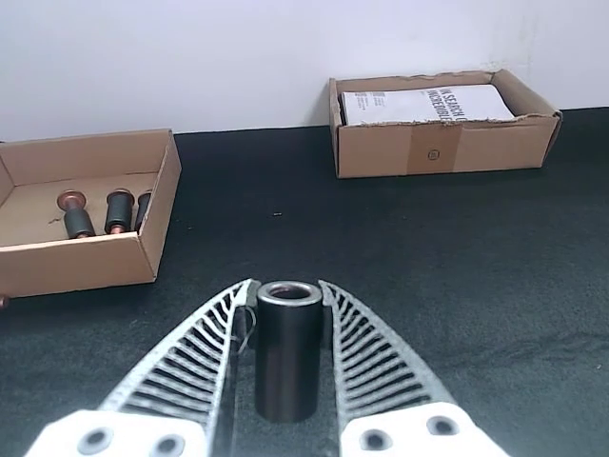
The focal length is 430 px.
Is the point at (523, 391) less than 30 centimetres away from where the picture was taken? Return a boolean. True
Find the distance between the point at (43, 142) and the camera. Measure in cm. 38.9
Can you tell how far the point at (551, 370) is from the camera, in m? 0.234
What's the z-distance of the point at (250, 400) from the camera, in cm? 22.8
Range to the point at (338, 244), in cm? 33.0
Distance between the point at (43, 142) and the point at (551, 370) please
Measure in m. 0.426
